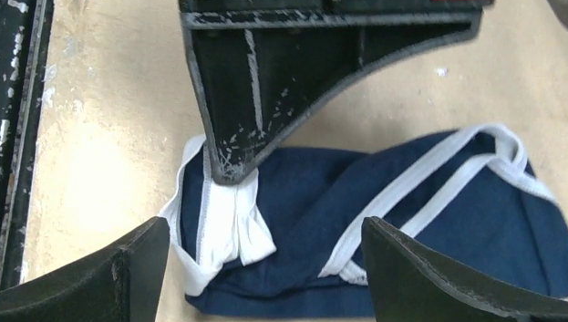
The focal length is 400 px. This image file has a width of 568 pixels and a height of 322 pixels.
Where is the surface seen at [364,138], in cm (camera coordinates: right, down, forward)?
(4.4, -1.2, 22.2)

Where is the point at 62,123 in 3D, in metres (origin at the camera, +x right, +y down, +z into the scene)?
(-0.114, -0.019, 0.200)

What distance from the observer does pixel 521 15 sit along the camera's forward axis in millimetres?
270

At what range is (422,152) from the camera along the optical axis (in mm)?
211

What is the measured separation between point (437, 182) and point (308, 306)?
0.094m

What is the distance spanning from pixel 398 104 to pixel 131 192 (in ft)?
0.507

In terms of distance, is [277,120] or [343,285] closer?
[277,120]

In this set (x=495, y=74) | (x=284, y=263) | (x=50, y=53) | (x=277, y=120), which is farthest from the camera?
(x=495, y=74)

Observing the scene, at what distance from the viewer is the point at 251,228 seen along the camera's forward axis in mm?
185

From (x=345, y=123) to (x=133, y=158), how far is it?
0.115m

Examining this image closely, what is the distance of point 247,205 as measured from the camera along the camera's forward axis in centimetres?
18.8

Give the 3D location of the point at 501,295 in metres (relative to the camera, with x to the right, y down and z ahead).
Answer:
(0.042, 0.026, 0.075)

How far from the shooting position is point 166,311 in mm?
177

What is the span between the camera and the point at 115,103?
0.208m

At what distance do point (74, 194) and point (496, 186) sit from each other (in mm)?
222

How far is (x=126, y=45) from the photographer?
0.724 ft

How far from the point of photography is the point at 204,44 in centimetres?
14.4

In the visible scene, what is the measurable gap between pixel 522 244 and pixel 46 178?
9.81 inches

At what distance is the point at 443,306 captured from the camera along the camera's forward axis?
0.080 metres

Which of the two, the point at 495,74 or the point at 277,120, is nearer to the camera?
the point at 277,120

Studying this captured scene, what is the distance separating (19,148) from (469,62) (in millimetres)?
258

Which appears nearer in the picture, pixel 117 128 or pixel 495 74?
pixel 117 128

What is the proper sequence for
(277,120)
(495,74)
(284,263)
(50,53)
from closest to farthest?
(277,120) < (284,263) < (50,53) < (495,74)
